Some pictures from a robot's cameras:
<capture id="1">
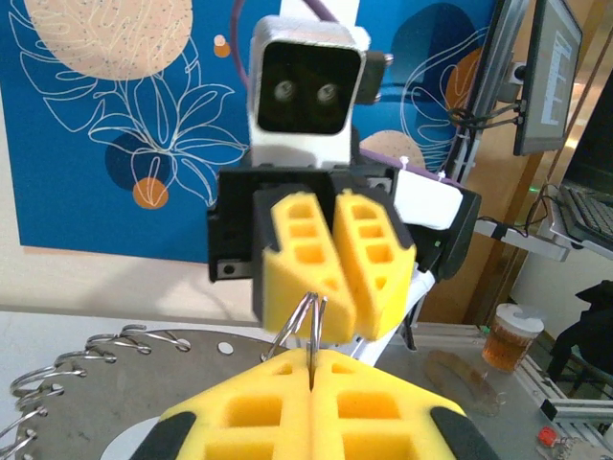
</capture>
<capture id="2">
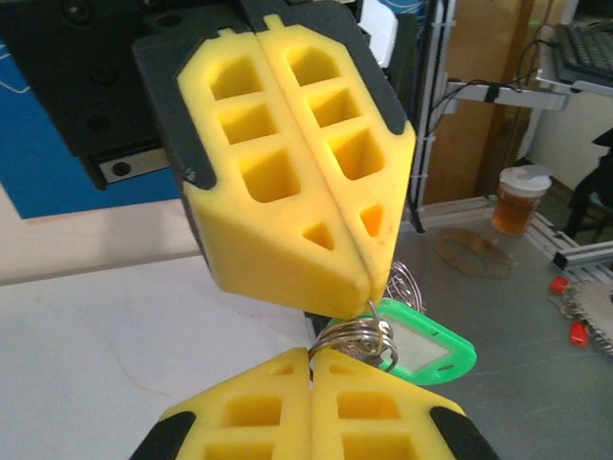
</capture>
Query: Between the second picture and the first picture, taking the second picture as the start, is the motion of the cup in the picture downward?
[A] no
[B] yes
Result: B
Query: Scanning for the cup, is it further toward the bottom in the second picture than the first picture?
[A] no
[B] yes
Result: A
